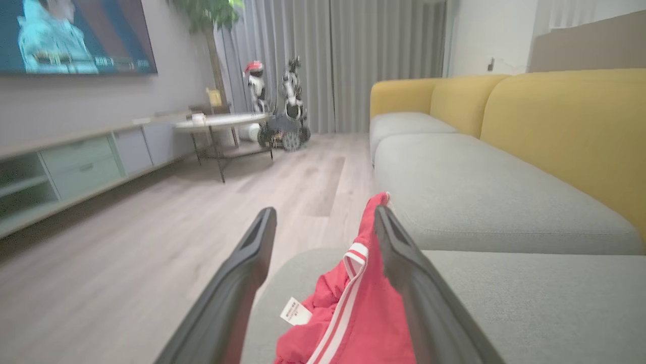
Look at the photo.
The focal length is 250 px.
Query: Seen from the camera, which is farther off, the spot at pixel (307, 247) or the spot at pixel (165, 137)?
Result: The spot at pixel (165, 137).
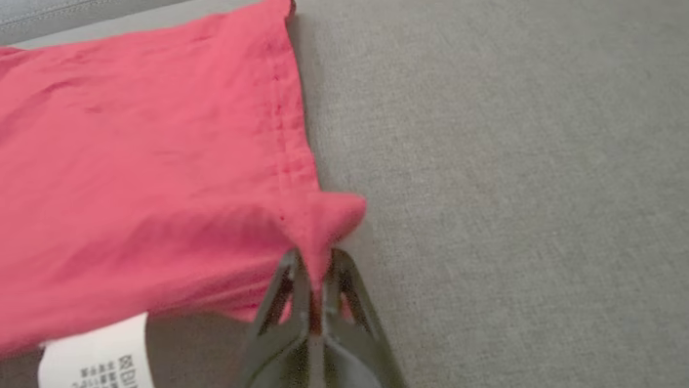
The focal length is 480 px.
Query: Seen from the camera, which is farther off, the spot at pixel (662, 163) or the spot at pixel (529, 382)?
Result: The spot at pixel (662, 163).
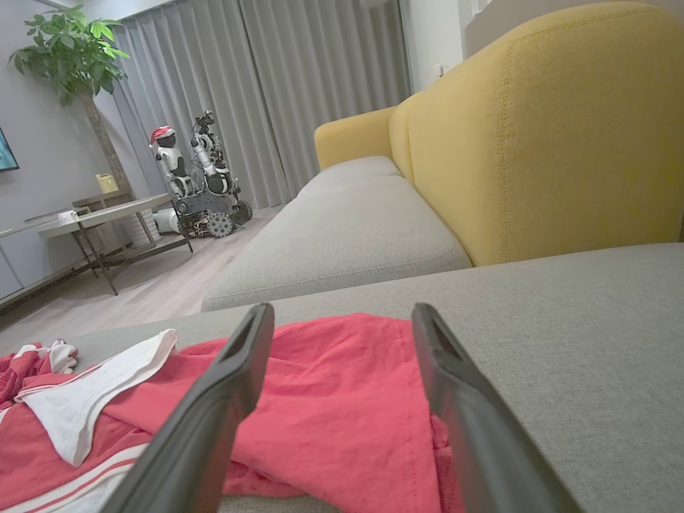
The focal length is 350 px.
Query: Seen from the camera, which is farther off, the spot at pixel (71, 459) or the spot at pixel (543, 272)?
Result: The spot at pixel (543, 272).
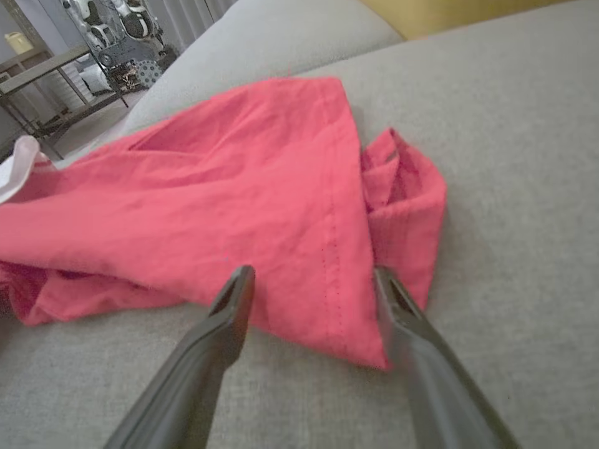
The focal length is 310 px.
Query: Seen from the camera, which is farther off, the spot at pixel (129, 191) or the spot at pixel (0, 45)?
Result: The spot at pixel (0, 45).
